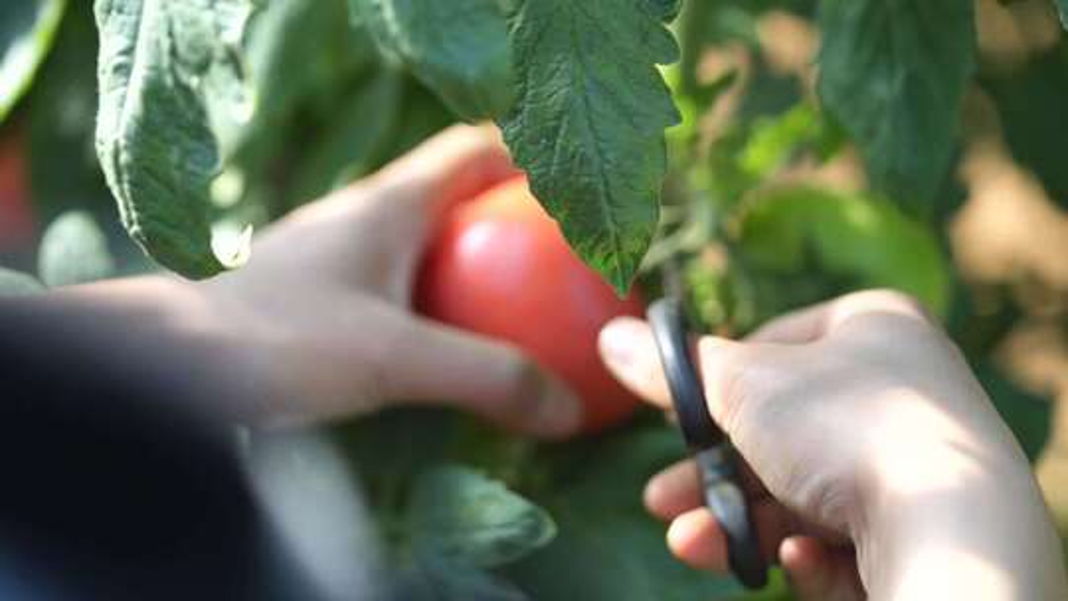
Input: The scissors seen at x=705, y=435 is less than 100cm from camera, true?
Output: yes
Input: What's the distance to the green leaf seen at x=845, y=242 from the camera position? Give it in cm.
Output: 83.0cm
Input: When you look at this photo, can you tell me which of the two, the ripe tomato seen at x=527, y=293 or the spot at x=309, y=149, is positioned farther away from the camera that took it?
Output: the spot at x=309, y=149
